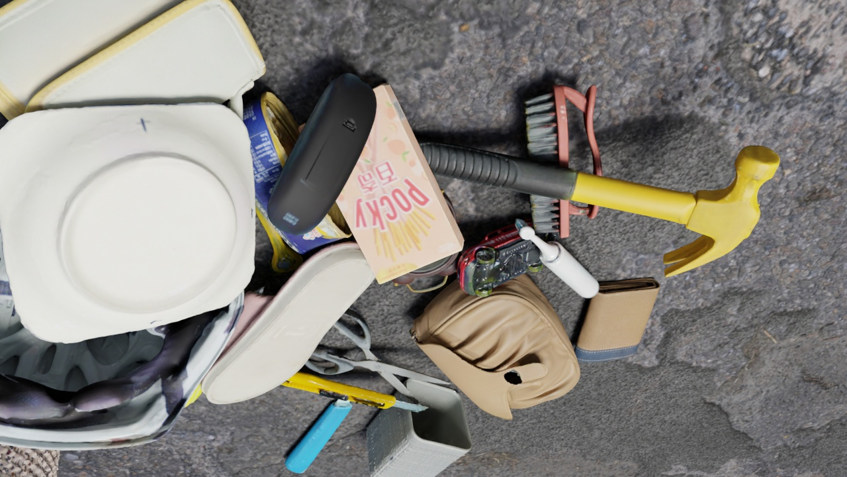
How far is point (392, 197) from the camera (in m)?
0.518
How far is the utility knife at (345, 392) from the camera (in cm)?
71.4
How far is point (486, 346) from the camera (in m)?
0.642
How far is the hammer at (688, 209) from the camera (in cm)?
52.7
